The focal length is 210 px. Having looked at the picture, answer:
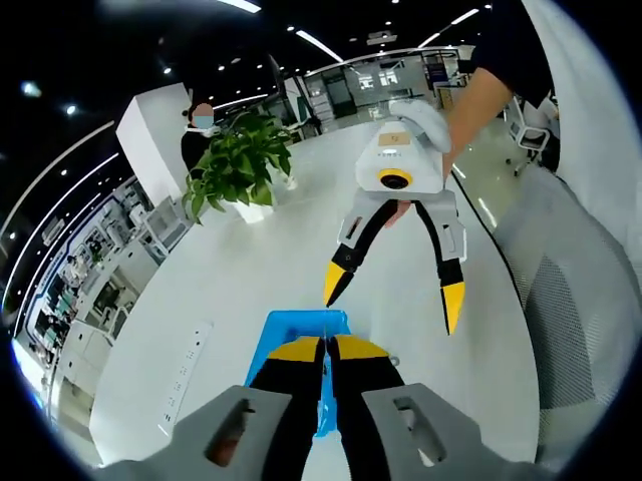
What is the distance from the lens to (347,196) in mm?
598

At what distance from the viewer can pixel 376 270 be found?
36.2cm

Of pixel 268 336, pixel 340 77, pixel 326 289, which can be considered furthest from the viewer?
pixel 340 77

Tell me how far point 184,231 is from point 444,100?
5877mm

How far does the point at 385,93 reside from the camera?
15.169ft

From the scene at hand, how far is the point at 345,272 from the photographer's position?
0.702 ft

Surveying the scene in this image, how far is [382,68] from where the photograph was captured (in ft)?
13.587

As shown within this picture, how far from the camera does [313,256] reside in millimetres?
452

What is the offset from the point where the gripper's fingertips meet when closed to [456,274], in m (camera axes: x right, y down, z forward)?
(0.109, -0.030, 0.039)

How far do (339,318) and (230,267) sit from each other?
388mm

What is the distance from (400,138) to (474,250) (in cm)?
28.5

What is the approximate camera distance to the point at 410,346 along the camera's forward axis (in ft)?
0.784

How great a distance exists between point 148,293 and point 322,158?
1.010 meters

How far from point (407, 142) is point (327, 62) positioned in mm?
6266

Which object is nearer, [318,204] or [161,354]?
[161,354]

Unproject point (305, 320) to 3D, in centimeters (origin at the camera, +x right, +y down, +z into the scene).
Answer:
(-2.9, 11.5, 29.2)

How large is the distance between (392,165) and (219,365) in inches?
15.94

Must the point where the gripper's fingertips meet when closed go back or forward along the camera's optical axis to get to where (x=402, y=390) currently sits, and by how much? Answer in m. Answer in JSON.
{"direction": "back", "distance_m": 0.062}

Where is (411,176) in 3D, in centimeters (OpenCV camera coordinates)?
(6.4, -4.8, 14.3)

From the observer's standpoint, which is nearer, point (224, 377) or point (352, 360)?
point (352, 360)

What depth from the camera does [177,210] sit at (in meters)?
2.076

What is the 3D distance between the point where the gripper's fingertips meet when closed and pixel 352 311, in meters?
0.211

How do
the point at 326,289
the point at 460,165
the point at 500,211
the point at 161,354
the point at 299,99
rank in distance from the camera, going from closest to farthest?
the point at 326,289, the point at 161,354, the point at 500,211, the point at 299,99, the point at 460,165

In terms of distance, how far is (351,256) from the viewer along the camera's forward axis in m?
0.214

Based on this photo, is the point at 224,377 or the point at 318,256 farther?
the point at 318,256

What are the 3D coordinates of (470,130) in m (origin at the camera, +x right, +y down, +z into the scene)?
(0.175, -0.133, 0.184)

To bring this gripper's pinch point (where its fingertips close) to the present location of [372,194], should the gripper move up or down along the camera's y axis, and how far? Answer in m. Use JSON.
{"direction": "up", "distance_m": 0.105}
